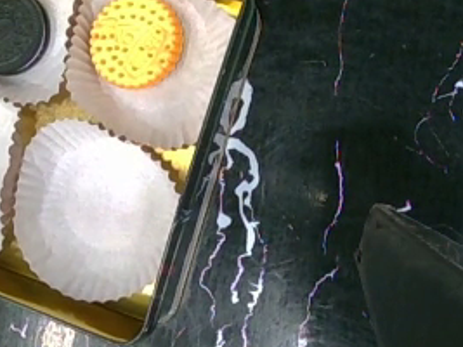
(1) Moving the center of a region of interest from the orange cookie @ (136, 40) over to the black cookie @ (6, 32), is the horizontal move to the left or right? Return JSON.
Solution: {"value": "left"}
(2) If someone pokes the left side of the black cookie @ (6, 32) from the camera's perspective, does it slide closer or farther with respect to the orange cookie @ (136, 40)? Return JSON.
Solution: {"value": "closer"}
